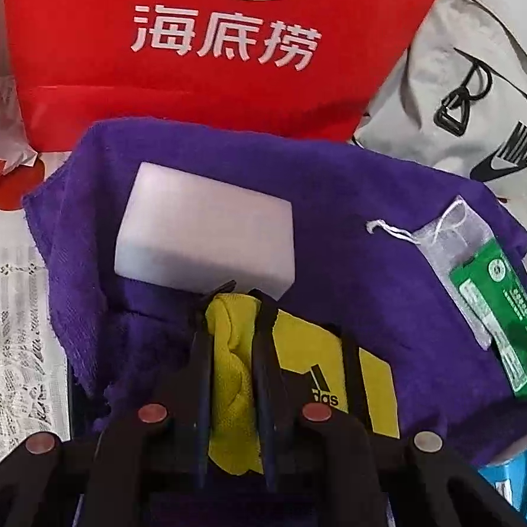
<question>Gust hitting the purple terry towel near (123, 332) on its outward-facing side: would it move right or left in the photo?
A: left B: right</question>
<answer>B</answer>
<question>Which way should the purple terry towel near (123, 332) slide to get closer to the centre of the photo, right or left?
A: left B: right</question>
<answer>B</answer>
